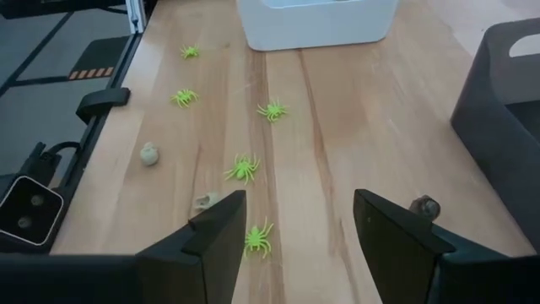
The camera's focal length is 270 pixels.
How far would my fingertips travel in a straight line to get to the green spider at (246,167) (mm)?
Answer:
Something like 139 mm.
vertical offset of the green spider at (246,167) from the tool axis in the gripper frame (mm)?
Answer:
Move the gripper 43 mm down.
